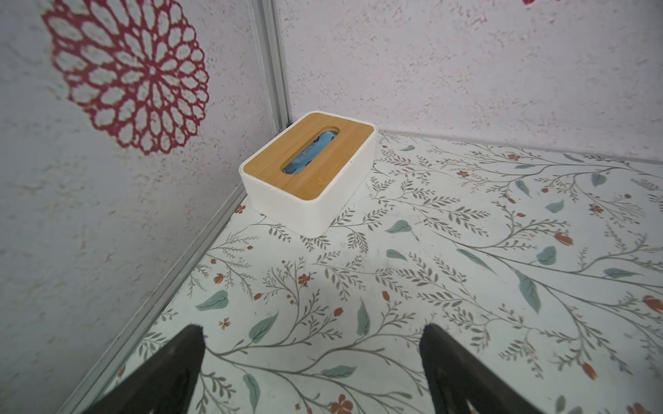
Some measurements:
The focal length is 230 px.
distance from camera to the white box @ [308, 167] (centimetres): 27.9
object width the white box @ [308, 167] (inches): 5.0
